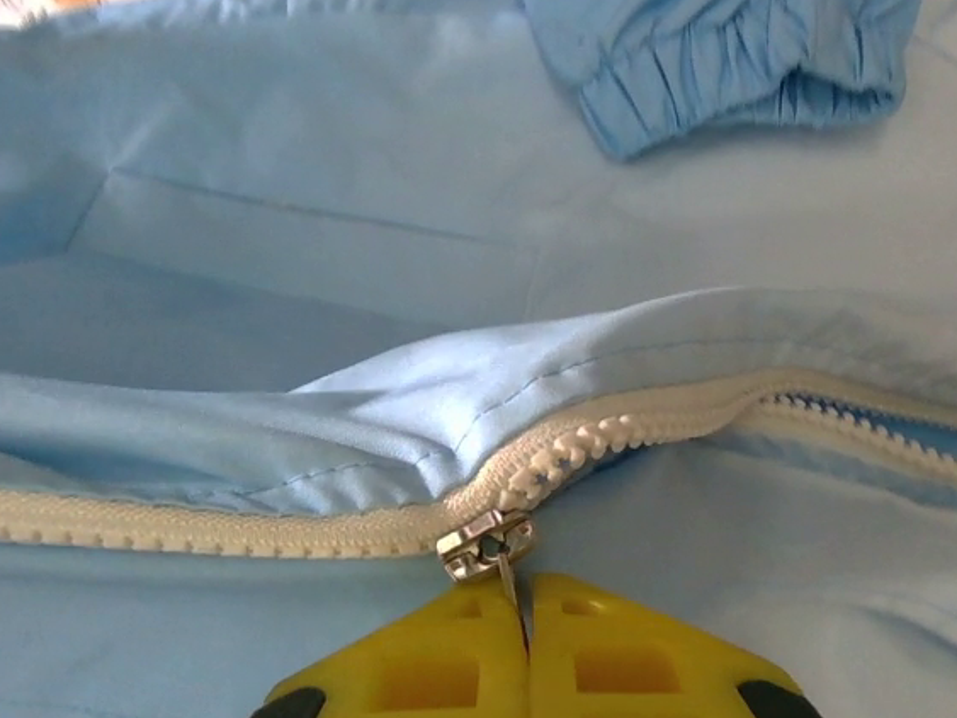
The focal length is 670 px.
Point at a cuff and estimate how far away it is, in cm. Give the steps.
Location: (740, 50)
Opposite edges: (578, 87), (906, 39)
Size in pixels = √((906 - 578)² + (87 - 39)²) = 331 px
Actual size ≈ 10.0 cm
Depth = focal length × actual size / size in pixels = 670 × 10.0 / 331 = 20.2 cm
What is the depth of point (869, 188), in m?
0.208
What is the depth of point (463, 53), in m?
0.230
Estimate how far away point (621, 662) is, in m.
0.071
